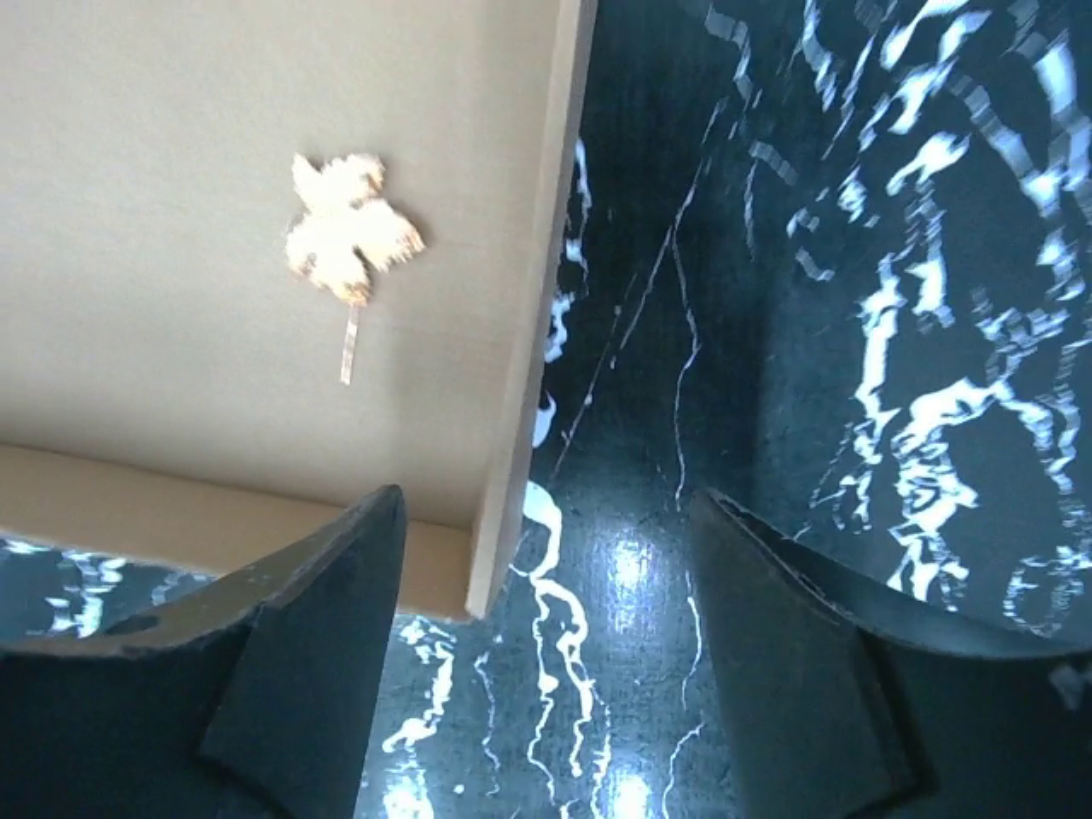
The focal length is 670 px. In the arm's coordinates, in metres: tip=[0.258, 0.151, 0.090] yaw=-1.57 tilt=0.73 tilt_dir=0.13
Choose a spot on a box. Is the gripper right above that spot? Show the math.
Box: at (183, 427)
Where the gripper would land: (576, 437)
Gap right in the picture ≈ -0.142 m
Gap up in the picture ≈ 0.003 m
Picture right, in the arm's axes = (cos(yaw), sin(yaw)) = (cos(-1.57), sin(-1.57)) = (0.001, -1.000)
Picture up, in the arm's axes = (-sin(yaw), cos(yaw)) = (1.000, 0.001)
Move = gap right × picture right + gap up × picture up = -0.142 × (0.001, -1.000) + 0.003 × (1.000, 0.001) = (0.003, 0.142) m
New position = tip + move = (0.258, 0.151) + (0.003, 0.142) = (0.261, 0.293) m
Distance to move = √(0.003² + 0.142²) = 0.142 m
Lined up (within 0.02 m)? 0.142 ≥ 0.02, so no
